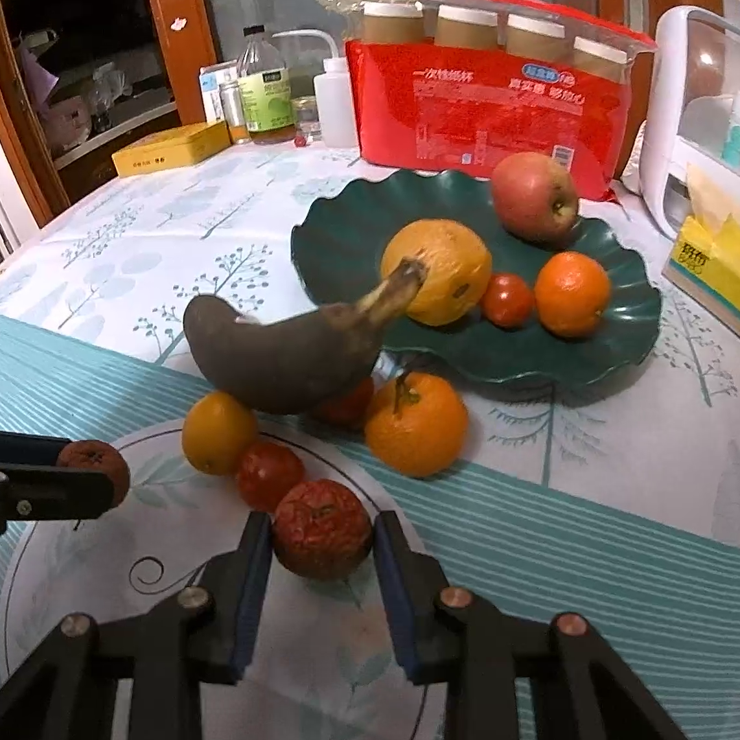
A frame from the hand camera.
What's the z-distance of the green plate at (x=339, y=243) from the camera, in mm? Looks like 249 mm.
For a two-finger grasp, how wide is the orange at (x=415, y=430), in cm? Maybe 3.8 cm.
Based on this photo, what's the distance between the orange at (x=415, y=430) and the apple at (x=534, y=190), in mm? Around 205 mm, point to point.
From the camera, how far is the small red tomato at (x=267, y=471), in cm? I'd estimate 14.2 cm.
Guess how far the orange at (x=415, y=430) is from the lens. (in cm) 13.7 cm, roughly.
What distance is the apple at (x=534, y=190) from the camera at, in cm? Close to 20.7 cm.
